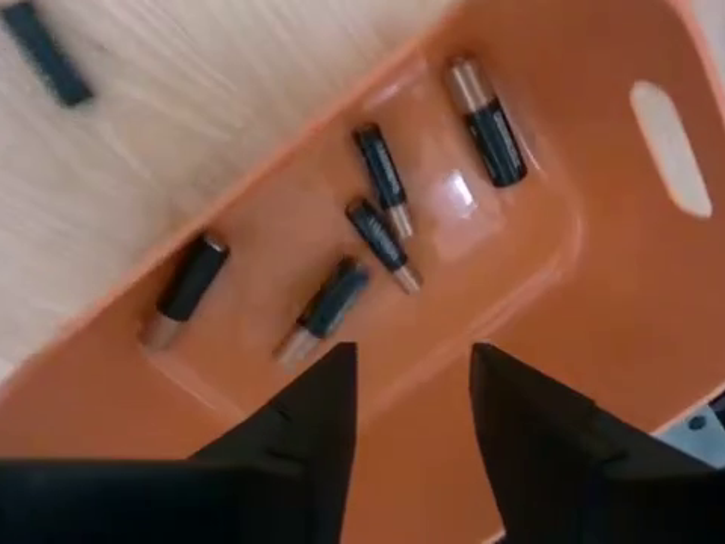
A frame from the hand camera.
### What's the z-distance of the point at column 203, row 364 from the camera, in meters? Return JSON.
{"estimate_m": 0.210}

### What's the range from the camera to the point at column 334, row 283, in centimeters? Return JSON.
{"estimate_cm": 19.6}

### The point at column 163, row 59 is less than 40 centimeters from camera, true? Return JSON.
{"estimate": true}

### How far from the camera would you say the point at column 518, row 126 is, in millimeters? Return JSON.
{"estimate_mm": 187}

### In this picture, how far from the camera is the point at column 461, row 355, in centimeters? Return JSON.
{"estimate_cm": 22.5}

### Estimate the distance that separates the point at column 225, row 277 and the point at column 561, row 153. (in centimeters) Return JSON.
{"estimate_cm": 14.1}

